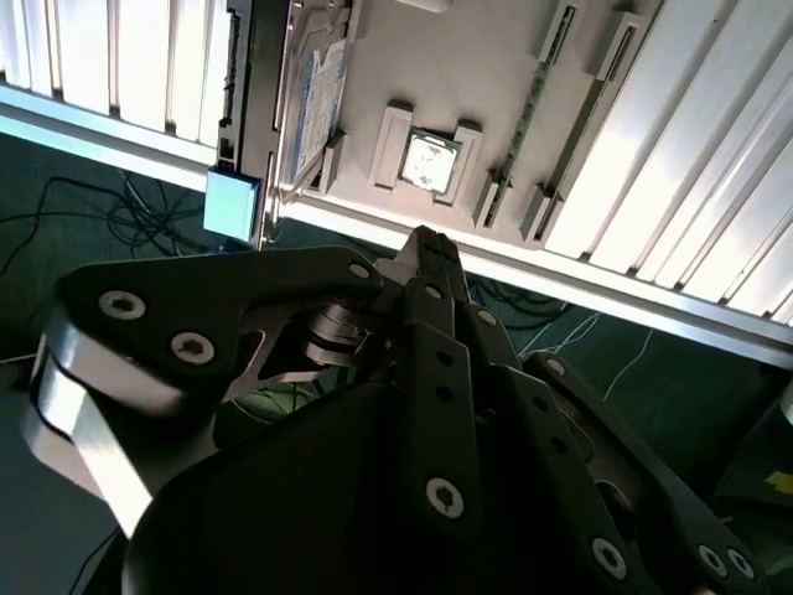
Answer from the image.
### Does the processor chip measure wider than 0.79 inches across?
Yep.

